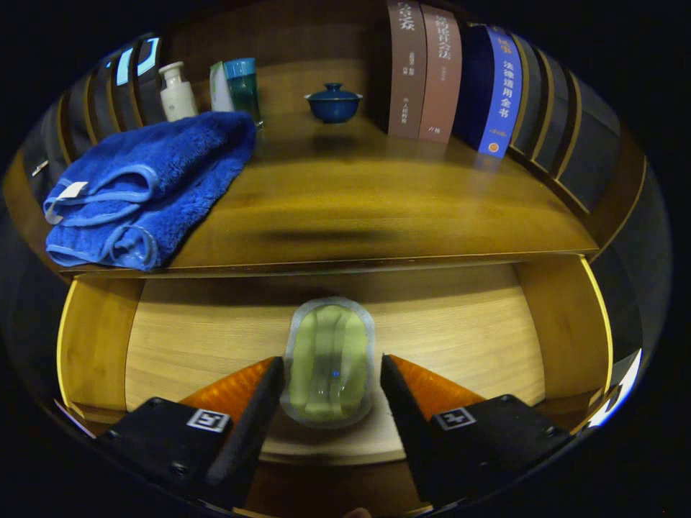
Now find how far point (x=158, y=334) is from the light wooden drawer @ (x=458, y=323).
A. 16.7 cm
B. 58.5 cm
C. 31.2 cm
C
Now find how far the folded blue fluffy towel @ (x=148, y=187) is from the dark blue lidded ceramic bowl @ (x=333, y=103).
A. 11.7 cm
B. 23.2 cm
B
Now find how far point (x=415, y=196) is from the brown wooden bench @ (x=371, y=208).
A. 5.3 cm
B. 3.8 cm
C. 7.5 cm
B
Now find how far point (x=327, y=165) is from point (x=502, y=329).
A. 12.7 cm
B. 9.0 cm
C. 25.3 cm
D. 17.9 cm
C
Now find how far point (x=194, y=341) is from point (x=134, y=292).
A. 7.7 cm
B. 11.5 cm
B
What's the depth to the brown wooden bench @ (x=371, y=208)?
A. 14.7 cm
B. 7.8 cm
A
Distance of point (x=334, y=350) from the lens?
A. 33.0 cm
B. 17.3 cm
B
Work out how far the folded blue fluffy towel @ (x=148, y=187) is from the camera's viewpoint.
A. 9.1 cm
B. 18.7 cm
A
